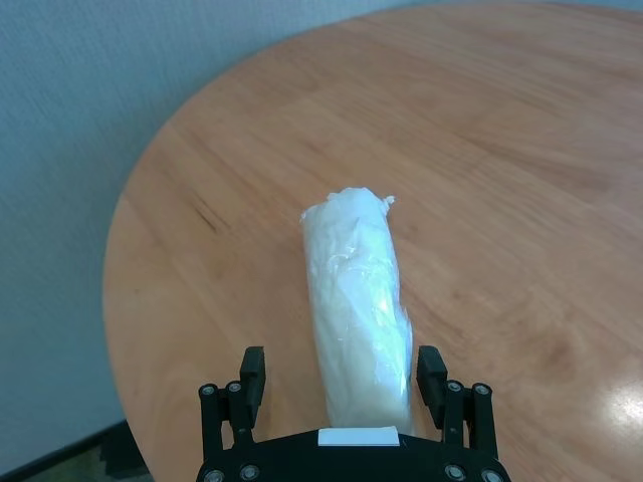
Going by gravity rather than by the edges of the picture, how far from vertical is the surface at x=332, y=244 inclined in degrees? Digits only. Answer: 75
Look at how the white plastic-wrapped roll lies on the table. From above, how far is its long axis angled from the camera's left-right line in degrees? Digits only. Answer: 89
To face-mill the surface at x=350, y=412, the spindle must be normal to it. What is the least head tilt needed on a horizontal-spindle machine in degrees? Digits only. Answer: 51
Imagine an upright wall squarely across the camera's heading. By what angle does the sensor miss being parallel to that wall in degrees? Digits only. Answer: 50
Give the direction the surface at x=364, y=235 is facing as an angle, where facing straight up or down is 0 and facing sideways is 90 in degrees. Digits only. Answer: 8
